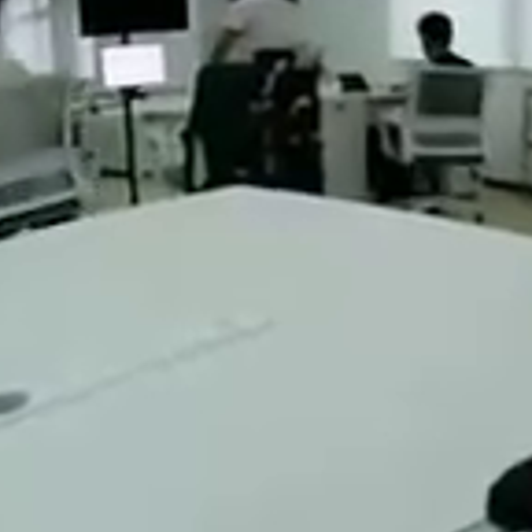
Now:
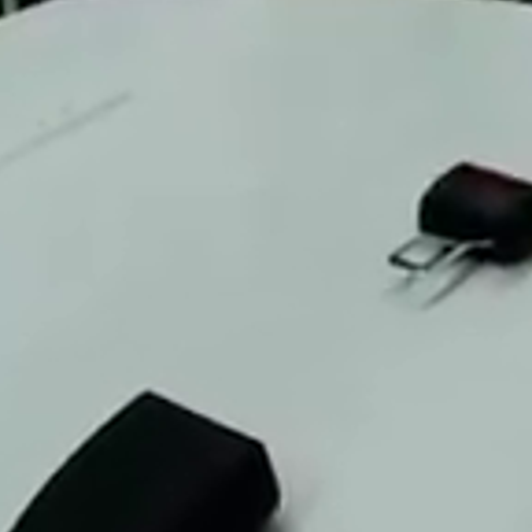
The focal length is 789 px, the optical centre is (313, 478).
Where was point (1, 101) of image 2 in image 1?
[166, 298]
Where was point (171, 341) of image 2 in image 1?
out of view
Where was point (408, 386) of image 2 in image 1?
out of view
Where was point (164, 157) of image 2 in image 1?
[292, 396]
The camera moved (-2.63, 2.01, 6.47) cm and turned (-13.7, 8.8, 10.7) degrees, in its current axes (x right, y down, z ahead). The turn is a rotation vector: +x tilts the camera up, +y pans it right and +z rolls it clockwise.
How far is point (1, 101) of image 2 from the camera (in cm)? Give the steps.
In image 1: (166, 298)
Lens distortion: too large to triangulate
Estimated depth ≈ 54.8 cm
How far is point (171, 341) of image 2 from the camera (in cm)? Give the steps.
In image 1: out of view, so can't triangulate
Estimated depth ≈ 28.6 cm
